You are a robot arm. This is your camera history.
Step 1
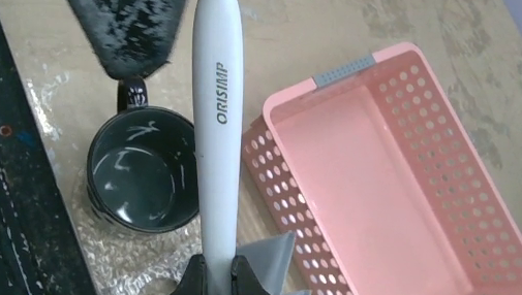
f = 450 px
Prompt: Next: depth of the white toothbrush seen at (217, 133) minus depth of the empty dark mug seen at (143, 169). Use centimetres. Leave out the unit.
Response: -24.8

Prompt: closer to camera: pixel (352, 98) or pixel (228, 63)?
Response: pixel (228, 63)

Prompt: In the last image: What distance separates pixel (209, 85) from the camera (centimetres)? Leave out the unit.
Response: 13.1

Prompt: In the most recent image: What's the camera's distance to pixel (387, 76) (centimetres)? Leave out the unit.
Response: 51.0

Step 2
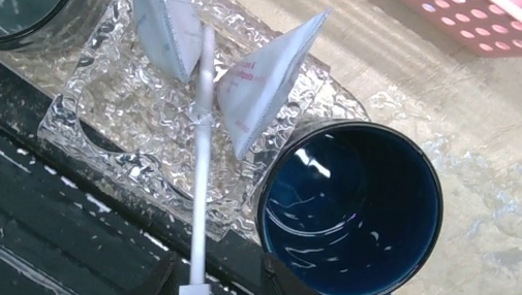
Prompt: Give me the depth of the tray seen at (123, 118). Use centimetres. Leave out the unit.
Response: 20.2

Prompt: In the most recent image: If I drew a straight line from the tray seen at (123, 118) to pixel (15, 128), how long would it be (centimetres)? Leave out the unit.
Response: 11.7

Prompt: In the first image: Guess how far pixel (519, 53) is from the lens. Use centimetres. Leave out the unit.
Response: 70.1

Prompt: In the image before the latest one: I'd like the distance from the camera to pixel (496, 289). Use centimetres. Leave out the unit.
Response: 49.9

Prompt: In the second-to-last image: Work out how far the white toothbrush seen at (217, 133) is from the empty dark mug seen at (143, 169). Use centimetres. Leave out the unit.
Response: 26.4

